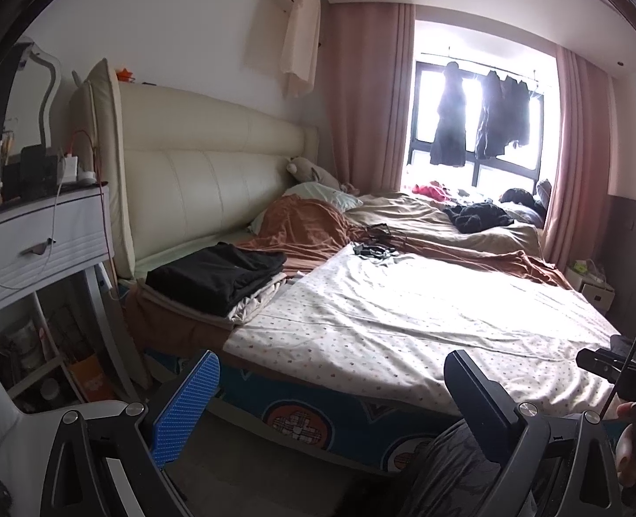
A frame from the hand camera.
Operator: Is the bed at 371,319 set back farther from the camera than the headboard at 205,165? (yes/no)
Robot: No
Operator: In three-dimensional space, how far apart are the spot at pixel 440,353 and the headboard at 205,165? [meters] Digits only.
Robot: 1.018
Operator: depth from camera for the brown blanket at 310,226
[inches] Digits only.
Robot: 47.8
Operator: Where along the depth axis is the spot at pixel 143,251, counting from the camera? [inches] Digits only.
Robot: 28.7
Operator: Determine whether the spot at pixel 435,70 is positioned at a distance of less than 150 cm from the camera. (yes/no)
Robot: No
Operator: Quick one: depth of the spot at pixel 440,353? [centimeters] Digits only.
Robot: 48.8
